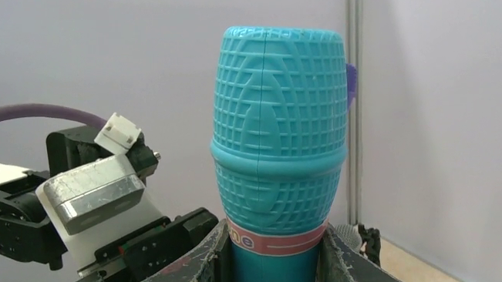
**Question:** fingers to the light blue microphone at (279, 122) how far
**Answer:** 7 cm away.

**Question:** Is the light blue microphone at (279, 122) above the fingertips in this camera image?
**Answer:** Yes.

